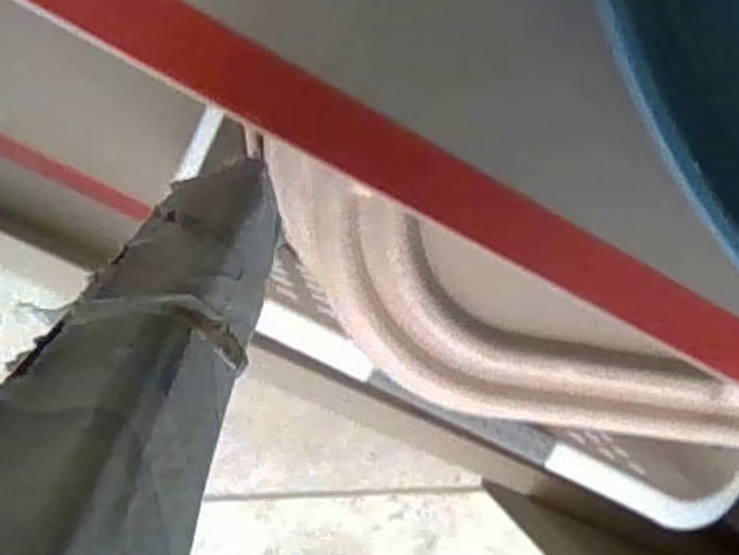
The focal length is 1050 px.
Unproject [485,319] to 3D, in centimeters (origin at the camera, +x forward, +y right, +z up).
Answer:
(26.2, 3.0, -1.0)

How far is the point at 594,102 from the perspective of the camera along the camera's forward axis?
0.483 ft

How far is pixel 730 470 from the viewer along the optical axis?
42.9cm

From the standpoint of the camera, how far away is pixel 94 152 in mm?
533

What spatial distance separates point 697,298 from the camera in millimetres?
159

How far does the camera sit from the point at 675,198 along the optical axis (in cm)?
15.3

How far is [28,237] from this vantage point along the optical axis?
55.6cm

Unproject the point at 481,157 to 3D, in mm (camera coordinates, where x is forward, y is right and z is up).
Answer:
(146, 16, 17)

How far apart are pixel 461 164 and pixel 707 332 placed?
50mm

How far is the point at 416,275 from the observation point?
25.4 centimetres

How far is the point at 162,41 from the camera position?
135 millimetres

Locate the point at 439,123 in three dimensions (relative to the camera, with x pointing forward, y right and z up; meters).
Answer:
(0.144, 0.010, 0.021)

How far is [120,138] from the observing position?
53.3 centimetres
